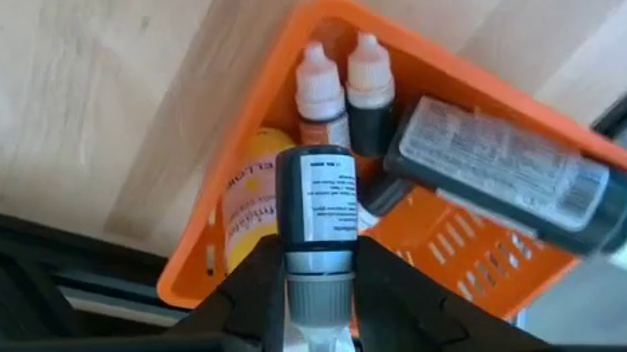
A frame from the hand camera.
<question>camera to the surface at (121, 252) longer than camera to the small dark bottle at pixel (318, 220)?</question>
<answer>Yes.</answer>
<question>Camera-to-yellow bottle at pixel (253, 192) range? A rough figure will do. Spell it out.</question>
<answer>Fifteen centimetres.</answer>
<question>Give the depth of the surface at (27, 105) relative to the camera. A rough figure will do. Spell it out.</question>
<answer>Sixteen centimetres.</answer>
<question>Give the depth of the long dark tube at pixel (529, 178) relative to the camera. A rough figure will do. Spell it out.</question>
<answer>Sixteen centimetres.</answer>
<question>Distance, the small dark bottle at pixel (318, 220) to the long dark tube at pixel (529, 178)? A rough figure will do. Spell it out.</question>
<answer>Nine centimetres.</answer>
<question>Which one is more in the foreground, the orange crate at pixel (465, 245) or the surface at (432, 319)?</question>
<answer>The surface at (432, 319).</answer>
<question>Where along the depth axis is the surface at (478, 264), counting from the camera? A rough figure will do. Spell it out.</question>
<answer>Twenty-one centimetres.</answer>
<question>Let me know the depth of the surface at (284, 249). A rough figure will do. Spell it out.</question>
<answer>Ten centimetres.</answer>
